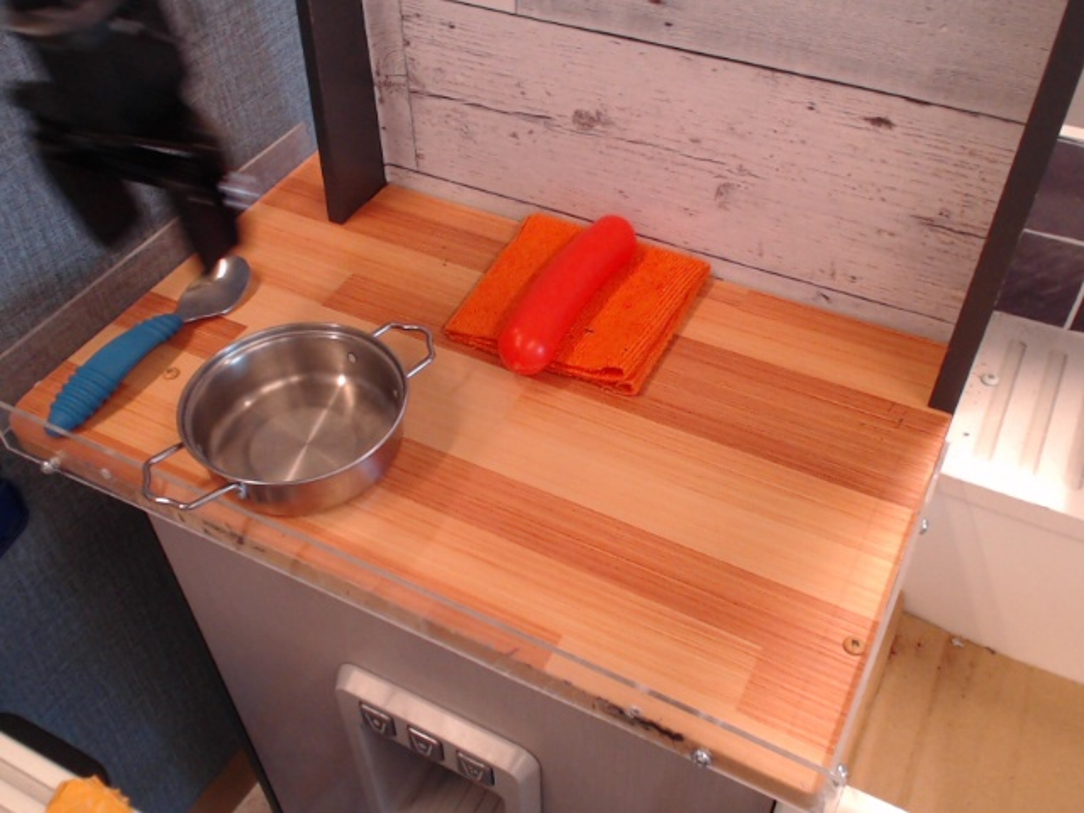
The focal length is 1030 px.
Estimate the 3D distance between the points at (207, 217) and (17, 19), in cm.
8.8
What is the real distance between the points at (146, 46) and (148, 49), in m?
0.001
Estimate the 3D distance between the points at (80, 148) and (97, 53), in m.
0.064
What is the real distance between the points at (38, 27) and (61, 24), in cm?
0.8
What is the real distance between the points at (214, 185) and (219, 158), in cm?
1.2
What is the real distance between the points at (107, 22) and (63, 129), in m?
0.074
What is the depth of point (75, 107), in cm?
37.8
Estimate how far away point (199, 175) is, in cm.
38.0
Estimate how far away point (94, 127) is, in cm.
38.2
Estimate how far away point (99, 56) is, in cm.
35.6
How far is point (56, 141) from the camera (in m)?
0.405
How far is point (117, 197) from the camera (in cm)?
43.5
